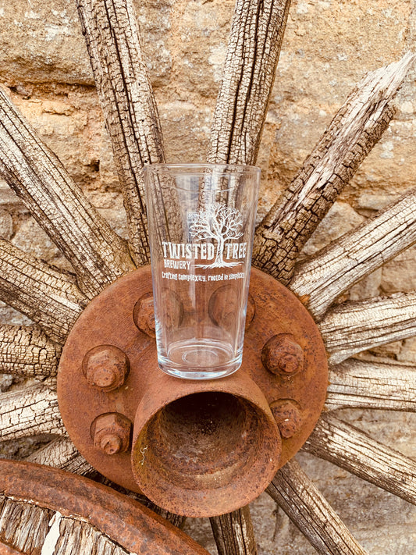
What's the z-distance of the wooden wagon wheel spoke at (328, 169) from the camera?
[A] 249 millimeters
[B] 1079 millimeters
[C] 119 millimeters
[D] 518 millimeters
D
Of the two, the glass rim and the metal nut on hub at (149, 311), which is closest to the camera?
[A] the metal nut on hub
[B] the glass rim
B
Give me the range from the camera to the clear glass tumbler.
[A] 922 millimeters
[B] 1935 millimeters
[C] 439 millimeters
C
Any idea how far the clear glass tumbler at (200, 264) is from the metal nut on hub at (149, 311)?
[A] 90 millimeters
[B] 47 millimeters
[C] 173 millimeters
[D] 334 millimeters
A
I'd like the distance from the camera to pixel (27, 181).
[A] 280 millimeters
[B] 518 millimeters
B
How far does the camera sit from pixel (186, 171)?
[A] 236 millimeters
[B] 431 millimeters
B
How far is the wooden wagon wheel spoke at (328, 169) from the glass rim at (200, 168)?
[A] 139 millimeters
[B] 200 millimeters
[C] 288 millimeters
A
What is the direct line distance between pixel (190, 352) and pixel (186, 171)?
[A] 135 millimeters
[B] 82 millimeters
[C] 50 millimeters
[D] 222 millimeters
A
